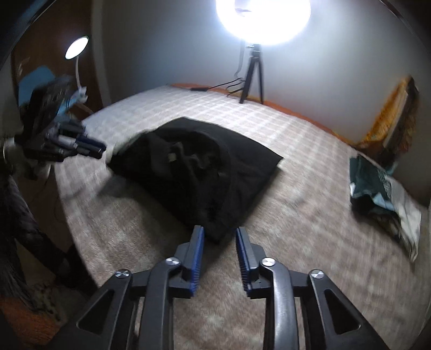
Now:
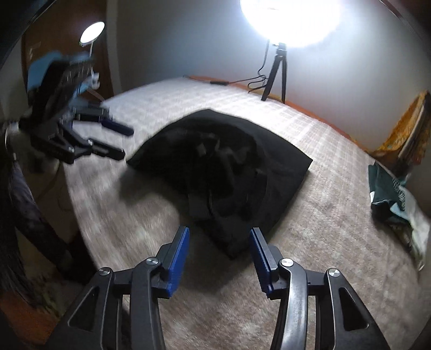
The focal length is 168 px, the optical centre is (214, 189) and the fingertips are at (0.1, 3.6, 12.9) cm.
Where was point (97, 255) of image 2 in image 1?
[86, 257]
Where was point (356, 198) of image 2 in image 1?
[334, 192]
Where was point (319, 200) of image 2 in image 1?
[289, 197]
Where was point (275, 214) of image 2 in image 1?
[238, 213]
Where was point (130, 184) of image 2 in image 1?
[111, 193]
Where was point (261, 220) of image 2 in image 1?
[223, 219]
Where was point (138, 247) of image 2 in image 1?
[118, 248]
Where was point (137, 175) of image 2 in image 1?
[117, 184]
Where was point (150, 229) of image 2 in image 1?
[128, 231]
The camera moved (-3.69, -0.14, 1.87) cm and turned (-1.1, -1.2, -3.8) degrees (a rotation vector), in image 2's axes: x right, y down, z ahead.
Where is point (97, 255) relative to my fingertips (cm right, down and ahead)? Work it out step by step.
In image 1: (86, 257)
Lens distortion: too large to triangulate
Estimated depth ≈ 13.8 cm
Right of the camera ≈ -12.8 cm
Down from the camera ≈ 7.2 cm
From the fingertips = (right, down, depth) − fingertips = (-12.8, 7.2, 13.8) − (0.1, 3.6, 12.9) = (-12.9, 3.6, 0.9) cm
Between the fingers? no
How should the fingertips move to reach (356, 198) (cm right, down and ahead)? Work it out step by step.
In image 1: (334, 192)
Lens distortion: too large to triangulate
Estimated depth ≈ 21.0 cm
Right of the camera ≈ 24.5 cm
Down from the camera ≈ 1.6 cm
From the fingertips = (right, down, depth) − fingertips = (24.5, 1.6, 21.0) − (0.1, 3.6, 12.9) = (24.4, -2.0, 8.1) cm
Between the fingers? no
